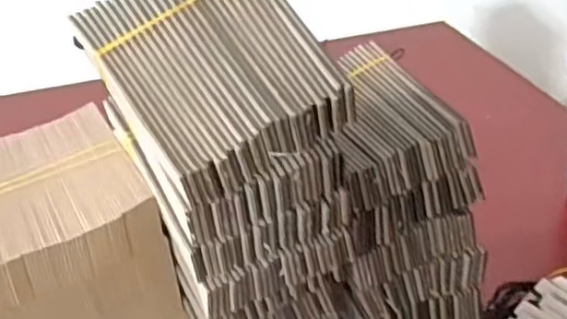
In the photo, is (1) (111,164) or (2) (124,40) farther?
(1) (111,164)

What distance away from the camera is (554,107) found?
0.829 metres

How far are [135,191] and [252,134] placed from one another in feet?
0.355

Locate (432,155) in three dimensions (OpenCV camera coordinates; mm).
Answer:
(93, -3, 427)

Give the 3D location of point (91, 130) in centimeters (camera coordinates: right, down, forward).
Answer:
(-12.7, -1.9, 42.8)

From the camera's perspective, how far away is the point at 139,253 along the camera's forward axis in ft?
1.227

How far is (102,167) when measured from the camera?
1.297 ft

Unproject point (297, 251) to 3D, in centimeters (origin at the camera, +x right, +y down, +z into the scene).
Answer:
(0.7, 5.1, 37.6)

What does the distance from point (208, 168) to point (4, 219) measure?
141 millimetres

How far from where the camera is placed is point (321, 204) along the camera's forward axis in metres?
0.358

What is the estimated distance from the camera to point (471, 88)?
88.6 centimetres

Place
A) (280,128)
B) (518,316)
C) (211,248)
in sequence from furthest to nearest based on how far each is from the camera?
(518,316), (211,248), (280,128)

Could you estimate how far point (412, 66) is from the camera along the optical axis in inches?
38.57

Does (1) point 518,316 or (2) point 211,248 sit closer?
(2) point 211,248

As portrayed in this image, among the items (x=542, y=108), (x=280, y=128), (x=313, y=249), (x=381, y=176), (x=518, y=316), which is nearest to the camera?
(x=280, y=128)

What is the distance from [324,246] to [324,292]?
0.217ft

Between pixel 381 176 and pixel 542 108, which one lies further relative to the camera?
pixel 542 108

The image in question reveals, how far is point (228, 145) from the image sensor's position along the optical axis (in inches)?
11.52

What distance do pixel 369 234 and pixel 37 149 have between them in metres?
0.223

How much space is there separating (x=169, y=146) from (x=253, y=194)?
2.09 inches

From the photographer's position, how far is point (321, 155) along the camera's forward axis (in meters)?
0.326

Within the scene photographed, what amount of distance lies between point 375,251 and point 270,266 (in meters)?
0.104

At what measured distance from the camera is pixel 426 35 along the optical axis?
3.602 ft
